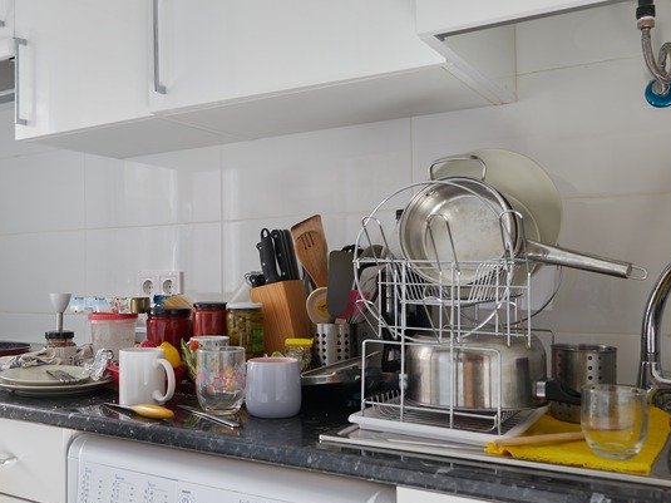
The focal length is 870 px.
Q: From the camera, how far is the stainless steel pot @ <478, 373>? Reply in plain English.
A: Roughly 1.4 metres.
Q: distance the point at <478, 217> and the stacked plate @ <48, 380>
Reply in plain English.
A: About 0.9 metres apart.
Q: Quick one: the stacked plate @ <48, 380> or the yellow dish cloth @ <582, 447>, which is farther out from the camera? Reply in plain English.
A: That's the stacked plate.
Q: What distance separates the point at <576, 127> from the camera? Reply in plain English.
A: Approximately 1.7 metres.
